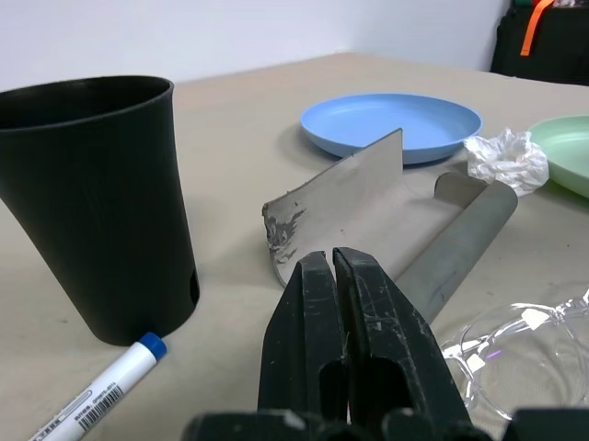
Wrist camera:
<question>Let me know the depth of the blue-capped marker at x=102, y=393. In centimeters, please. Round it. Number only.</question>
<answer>14</answer>
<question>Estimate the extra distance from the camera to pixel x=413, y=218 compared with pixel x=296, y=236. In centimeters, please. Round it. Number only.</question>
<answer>5</answer>
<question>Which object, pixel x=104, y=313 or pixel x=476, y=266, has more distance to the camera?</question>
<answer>pixel x=476, y=266</answer>
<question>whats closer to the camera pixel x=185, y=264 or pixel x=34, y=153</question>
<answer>pixel x=34, y=153</answer>
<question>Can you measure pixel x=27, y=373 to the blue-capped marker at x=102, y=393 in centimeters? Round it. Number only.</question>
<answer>5</answer>
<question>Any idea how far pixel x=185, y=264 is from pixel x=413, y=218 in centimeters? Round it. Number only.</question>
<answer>16</answer>
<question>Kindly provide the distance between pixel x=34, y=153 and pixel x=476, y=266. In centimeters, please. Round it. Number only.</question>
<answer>22</answer>
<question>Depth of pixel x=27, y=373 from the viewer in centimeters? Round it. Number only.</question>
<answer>16</answer>
